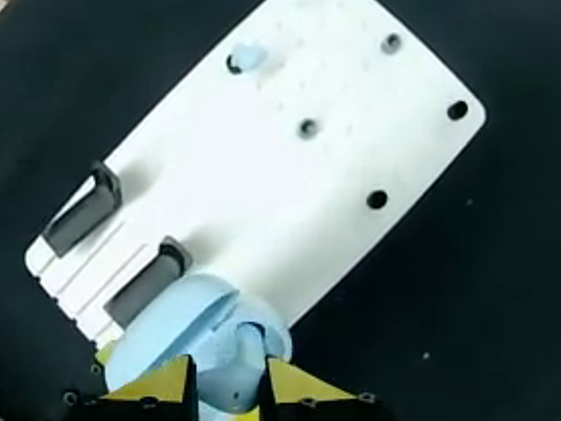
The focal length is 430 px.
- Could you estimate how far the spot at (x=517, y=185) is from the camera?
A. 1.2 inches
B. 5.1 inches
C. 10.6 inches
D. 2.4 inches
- C
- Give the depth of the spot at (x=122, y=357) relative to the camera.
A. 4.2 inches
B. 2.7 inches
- A
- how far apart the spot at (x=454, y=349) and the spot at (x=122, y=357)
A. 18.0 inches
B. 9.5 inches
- B
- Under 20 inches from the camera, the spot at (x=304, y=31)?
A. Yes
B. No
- A
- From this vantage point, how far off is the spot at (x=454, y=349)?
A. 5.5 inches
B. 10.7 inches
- B
